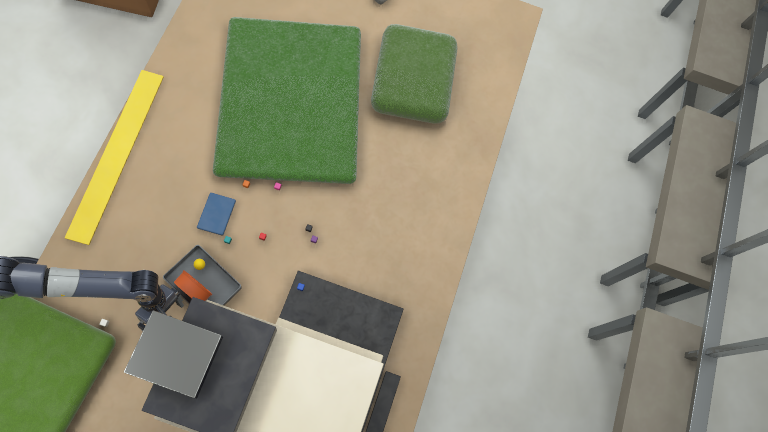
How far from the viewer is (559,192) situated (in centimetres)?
310.0

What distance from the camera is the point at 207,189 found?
2082mm

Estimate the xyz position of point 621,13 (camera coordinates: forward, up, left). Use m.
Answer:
(3.484, 1.129, -1.325)

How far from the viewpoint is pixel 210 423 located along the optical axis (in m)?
1.329

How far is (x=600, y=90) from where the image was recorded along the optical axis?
3312 mm

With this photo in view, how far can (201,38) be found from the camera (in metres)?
2.256

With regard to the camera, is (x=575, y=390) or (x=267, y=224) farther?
(x=575, y=390)

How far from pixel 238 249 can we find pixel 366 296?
17.49 inches

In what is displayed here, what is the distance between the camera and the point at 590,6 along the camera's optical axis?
11.405ft

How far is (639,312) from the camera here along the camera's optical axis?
2.477m

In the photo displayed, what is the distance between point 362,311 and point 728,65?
2.090 meters

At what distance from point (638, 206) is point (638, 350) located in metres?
0.981

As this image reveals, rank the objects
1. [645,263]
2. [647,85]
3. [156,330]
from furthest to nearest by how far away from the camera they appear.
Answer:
[647,85] → [645,263] → [156,330]

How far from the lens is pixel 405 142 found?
7.259 ft

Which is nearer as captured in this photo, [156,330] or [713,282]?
[156,330]

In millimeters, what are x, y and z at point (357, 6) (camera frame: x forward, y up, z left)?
(2368, 794, 100)

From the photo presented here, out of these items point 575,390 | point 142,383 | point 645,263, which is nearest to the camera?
point 142,383

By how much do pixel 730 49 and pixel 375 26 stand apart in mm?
1701

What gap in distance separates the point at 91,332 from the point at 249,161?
711 millimetres

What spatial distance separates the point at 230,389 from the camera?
135.4 cm

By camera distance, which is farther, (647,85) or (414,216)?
(647,85)

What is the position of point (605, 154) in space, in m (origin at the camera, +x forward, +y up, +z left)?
(3.195, 0.315, -1.133)

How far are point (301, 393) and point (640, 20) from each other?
301.9cm
